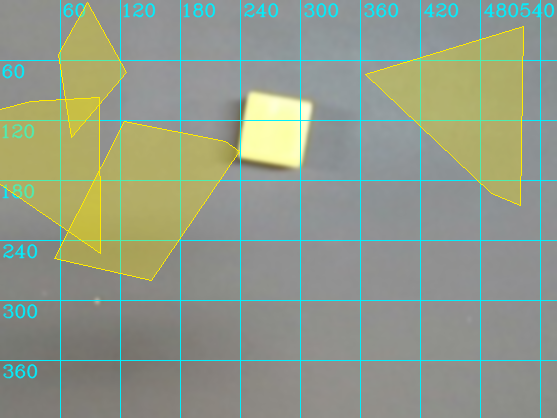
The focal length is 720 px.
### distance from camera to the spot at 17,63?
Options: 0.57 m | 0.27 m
0.57 m

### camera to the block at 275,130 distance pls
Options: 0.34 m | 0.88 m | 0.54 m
0.54 m

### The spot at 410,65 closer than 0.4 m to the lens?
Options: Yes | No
No

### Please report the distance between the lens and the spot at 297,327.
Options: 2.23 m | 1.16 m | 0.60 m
0.60 m

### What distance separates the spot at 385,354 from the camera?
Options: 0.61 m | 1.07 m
0.61 m

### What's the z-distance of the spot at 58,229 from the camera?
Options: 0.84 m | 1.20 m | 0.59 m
0.59 m

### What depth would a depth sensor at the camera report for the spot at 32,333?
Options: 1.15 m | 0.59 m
0.59 m

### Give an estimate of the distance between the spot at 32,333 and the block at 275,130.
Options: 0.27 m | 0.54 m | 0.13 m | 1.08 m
0.27 m

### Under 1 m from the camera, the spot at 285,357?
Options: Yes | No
Yes

